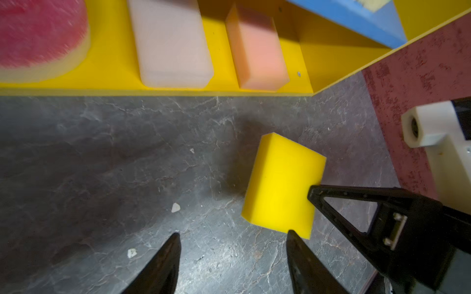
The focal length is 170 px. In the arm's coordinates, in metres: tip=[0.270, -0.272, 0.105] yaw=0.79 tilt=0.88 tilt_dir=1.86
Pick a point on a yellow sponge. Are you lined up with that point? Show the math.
Yellow sponge: pixel (288, 166)
Spot straight below the gripper: (186, 221)
Error right in the picture ≈ 0.080 m
Error up in the picture ≈ 0.050 m
Picture right, in the arm's axes = (cos(yaw), sin(yaw)) = (cos(0.79), sin(0.79)) = (0.704, 0.710)
Picture up, in the arm's axes = (-sin(yaw), cos(yaw)) = (-0.710, 0.704)
Move = error right × picture right + error up × picture up = 0.080 × (0.704, 0.710) + 0.050 × (-0.710, 0.704) = (0.021, 0.092) m
Target = tip + move = (0.270, -0.272) + (0.021, 0.092) = (0.291, -0.180) m
Distance to move = √(0.021² + 0.092²) = 0.094 m
Lined up (within 0.02 m)? 0.094 ≥ 0.02, so no
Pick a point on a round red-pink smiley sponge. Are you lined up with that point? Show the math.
Round red-pink smiley sponge: pixel (45, 31)
Spot straight below the gripper: (186, 221)
Error right in the picture ≈ -0.115 m
Error up in the picture ≈ 0.121 m
Picture right, in the arm's axes = (cos(yaw), sin(yaw)) = (cos(0.79), sin(0.79)) = (0.704, 0.710)
Picture up, in the arm's axes = (-sin(yaw), cos(yaw)) = (-0.710, 0.704)
Move = error right × picture right + error up × picture up = -0.115 × (0.704, 0.710) + 0.121 × (-0.710, 0.704) = (-0.167, 0.004) m
Target = tip + move = (0.270, -0.272) + (-0.167, 0.004) = (0.103, -0.268) m
Distance to move = √((-0.167)² + 0.004²) = 0.167 m
Lined up (within 0.02 m)? 0.167 ≥ 0.02, so no
